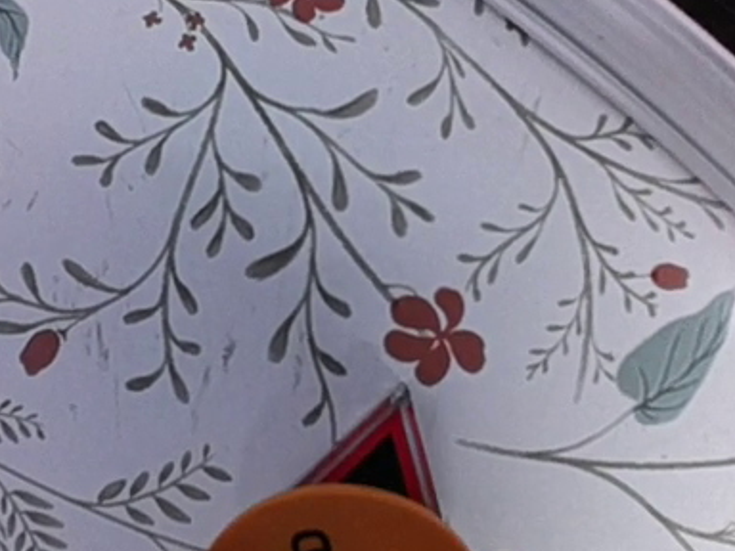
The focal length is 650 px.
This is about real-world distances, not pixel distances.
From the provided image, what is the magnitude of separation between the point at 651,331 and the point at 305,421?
69mm

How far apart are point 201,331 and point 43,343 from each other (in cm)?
3.5

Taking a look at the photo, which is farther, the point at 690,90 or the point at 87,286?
the point at 87,286

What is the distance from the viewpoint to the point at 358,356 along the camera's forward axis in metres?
0.12

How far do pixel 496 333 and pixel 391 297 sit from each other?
0.069ft

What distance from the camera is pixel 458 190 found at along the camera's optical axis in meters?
0.12

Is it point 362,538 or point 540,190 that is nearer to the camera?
point 362,538

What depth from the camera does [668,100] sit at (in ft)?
0.33

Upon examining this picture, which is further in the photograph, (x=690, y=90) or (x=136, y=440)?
(x=136, y=440)

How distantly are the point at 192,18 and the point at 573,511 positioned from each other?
0.13 meters

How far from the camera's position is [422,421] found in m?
0.12

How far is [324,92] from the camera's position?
0.13 meters

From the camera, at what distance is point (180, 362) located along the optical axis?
0.12 meters

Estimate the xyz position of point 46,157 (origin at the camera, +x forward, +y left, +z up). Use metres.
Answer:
(0.126, 0.068, 0.025)

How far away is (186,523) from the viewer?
0.386 feet

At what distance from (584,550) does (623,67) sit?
9.1cm

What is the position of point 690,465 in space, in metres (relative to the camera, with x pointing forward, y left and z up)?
(0.117, -0.065, -0.038)

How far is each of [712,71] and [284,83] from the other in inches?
3.17

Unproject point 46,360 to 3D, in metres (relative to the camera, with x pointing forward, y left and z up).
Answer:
(0.122, 0.065, -0.018)

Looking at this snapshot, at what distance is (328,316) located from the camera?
0.400 feet

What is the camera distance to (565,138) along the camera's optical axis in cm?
12.4
